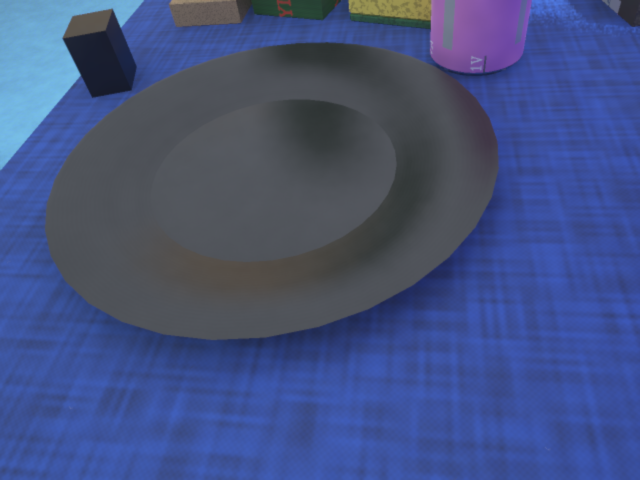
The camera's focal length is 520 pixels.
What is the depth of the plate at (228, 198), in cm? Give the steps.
True size ≈ 25.0 cm
Edge pixels: (46, 235), (497, 145)
Apparent size = √((497 - 46)² + (235 - 145)²) = 460 px
Depth = focal length × true size / apparent size = 520 × 25.0 / 460 = 28.3 cm
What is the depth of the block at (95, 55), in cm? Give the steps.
True size ≈ 4.4 cm
Edge pixels: (75, 64), (126, 43)
Apparent size = √((126 - 75)² + (64 - 43)²) = 55 px
Depth = focal length × true size / apparent size = 520 × 4.4 / 55 = 41.6 cm
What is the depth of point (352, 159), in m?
0.32
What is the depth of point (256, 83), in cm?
38.0
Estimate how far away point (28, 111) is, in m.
2.01
